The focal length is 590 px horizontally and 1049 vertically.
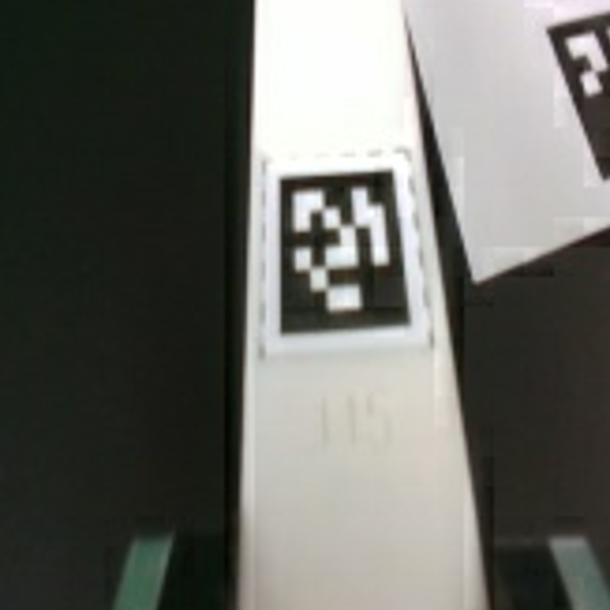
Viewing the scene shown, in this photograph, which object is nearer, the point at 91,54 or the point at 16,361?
the point at 16,361

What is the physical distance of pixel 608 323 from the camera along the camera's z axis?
19.5 cm

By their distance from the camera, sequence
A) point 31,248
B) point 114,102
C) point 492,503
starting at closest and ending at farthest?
1. point 492,503
2. point 31,248
3. point 114,102

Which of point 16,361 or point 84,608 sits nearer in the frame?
point 84,608

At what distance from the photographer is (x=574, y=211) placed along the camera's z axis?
0.210 metres

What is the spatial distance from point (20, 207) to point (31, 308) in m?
0.031

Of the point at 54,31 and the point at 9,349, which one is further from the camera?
the point at 54,31

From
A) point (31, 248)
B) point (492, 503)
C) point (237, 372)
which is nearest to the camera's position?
point (492, 503)

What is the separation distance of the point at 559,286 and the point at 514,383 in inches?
1.12

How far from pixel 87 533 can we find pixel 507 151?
166mm

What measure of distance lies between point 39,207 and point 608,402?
211 mm

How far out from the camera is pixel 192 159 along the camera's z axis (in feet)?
0.781

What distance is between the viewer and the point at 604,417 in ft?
0.605

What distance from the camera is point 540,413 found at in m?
0.187

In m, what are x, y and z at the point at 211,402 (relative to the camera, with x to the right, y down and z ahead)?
(-0.031, 0.018, 0.200)

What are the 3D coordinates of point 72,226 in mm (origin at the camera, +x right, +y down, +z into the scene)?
(-90, -17, 232)

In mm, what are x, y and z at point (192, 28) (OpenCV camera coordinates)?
(-50, -70, 265)

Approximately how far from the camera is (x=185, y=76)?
0.836 feet

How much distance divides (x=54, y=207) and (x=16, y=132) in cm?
3.4

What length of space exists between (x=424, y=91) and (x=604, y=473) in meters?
0.106

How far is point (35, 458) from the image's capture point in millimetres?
200

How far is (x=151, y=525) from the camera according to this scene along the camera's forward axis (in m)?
0.188

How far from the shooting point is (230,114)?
0.802 feet
